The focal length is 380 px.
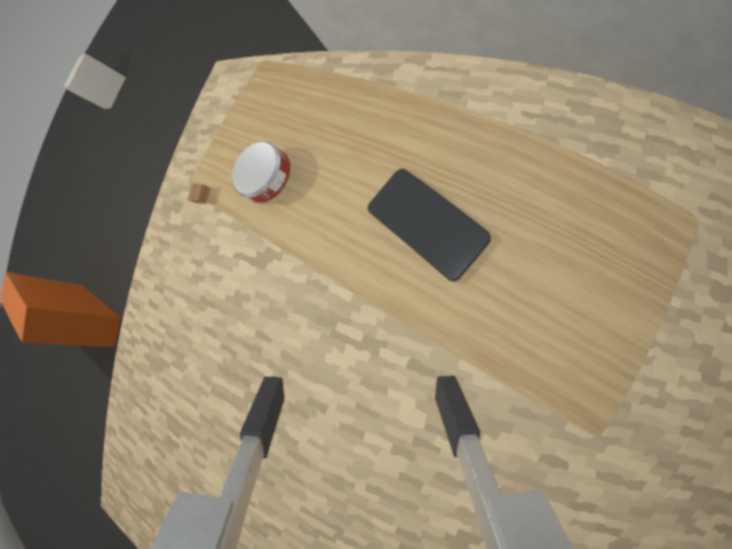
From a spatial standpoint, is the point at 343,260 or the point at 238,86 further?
the point at 238,86

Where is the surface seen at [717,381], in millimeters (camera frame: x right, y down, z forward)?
(376, 114, 268)

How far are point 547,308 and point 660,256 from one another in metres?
0.143

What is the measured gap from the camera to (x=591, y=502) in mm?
302

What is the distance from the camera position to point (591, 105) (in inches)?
14.32

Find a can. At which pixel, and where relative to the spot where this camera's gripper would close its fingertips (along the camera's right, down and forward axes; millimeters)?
(261, 172), offset (-138, -187, 324)

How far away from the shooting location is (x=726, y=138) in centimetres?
28.8

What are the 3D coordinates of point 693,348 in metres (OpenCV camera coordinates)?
(0.345, 0.078, 0.287)

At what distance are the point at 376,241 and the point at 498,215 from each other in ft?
0.469

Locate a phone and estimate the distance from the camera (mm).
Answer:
(429, 224), 412 mm

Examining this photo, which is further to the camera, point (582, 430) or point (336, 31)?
point (336, 31)

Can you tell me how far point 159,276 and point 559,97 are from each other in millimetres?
661

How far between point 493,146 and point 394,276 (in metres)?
0.191

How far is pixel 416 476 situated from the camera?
381 millimetres

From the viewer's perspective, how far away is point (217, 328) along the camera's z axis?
1.693 feet

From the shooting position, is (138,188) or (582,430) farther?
(138,188)

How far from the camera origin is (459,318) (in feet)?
1.287

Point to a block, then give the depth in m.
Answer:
(199, 193), 0.547 m

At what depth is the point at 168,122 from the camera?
178.3cm

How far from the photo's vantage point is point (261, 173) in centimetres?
48.2
